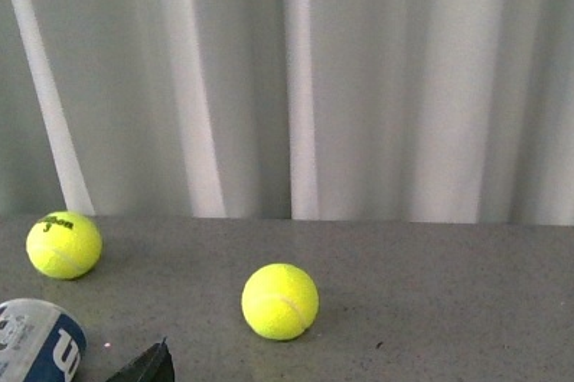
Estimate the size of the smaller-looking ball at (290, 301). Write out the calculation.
Real size ≈ 6.8 cm
Opposite edges: (241, 301), (319, 301)
Size in the image = 319 − 241 = 78 px
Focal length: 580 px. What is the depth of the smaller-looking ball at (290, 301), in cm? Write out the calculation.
Distance from the camera = focal length × real size ÷ size in the image = 580 × 6.8 ÷ 78 = 50.6 cm
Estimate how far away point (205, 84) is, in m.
0.621
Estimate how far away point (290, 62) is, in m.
0.619
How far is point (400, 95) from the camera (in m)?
0.677
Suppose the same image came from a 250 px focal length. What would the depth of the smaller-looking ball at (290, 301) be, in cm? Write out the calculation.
Distance from the camera = focal length × real size ÷ size in the image = 250 × 6.8 ÷ 78 = 21.8 cm
